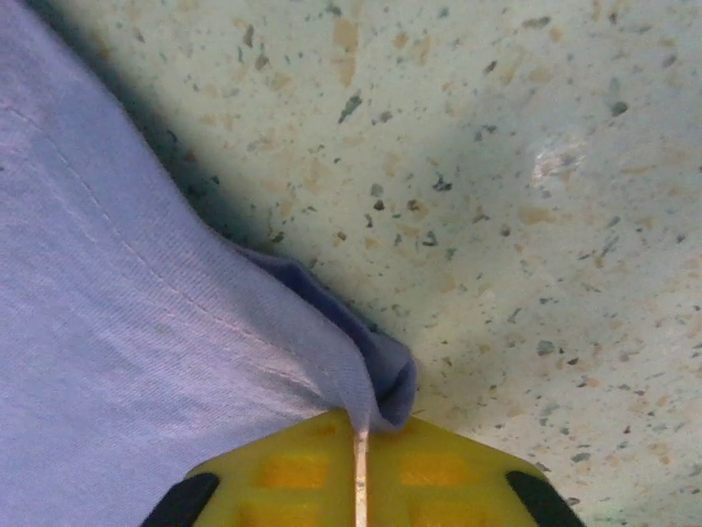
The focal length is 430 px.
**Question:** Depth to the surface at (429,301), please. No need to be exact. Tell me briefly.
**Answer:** The surface at (429,301) is at a depth of 8 cm.

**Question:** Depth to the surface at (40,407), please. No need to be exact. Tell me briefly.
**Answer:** The surface at (40,407) is at a depth of 10 cm.

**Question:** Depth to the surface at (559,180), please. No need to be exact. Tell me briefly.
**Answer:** The surface at (559,180) is at a depth of 6 cm.

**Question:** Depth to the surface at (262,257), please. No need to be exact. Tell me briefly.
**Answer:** The surface at (262,257) is at a depth of 7 cm.

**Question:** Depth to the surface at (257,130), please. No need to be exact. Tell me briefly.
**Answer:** The surface at (257,130) is at a depth of 6 cm.

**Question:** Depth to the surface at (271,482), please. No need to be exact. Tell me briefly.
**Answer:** The surface at (271,482) is at a depth of 7 cm.

